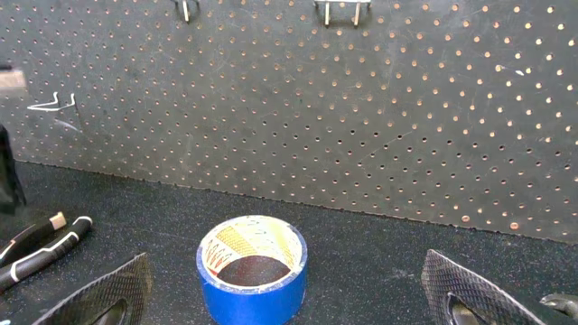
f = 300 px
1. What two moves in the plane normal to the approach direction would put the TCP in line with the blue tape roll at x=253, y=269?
left: 3.6 cm and down: 15.5 cm
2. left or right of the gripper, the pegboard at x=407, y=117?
right
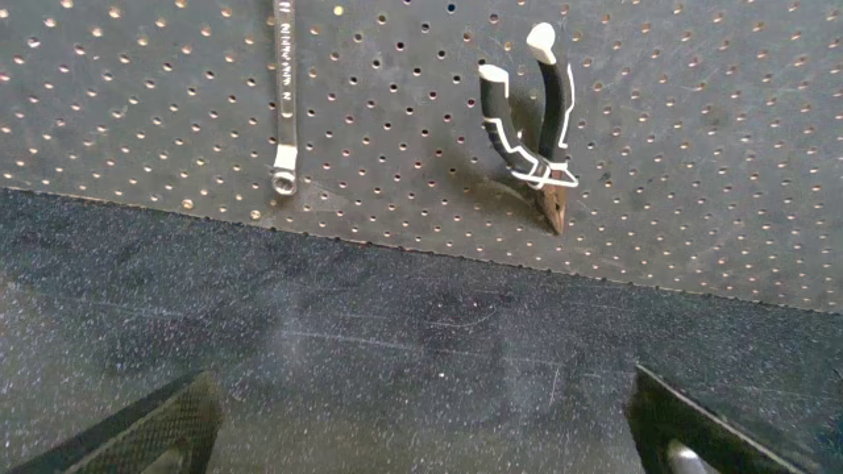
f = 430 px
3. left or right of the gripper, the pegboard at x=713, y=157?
right
